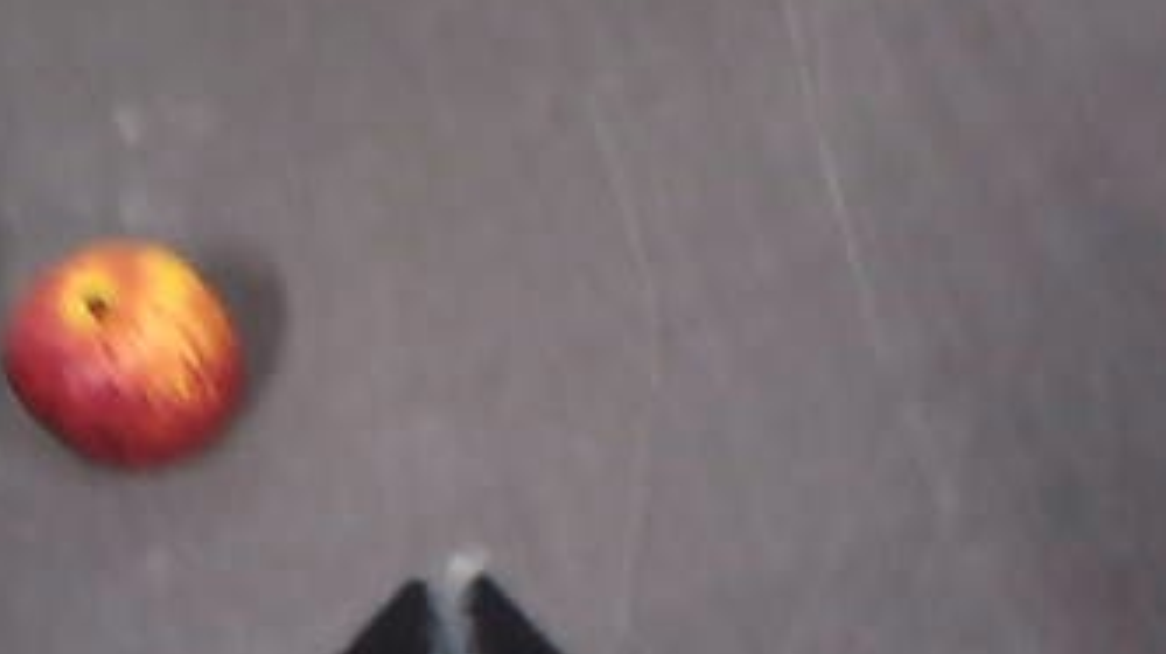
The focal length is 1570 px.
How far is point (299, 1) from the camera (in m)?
0.673
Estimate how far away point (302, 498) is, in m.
0.522
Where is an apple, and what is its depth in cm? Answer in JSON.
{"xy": [120, 351], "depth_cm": 49.7}
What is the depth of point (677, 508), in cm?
47.9
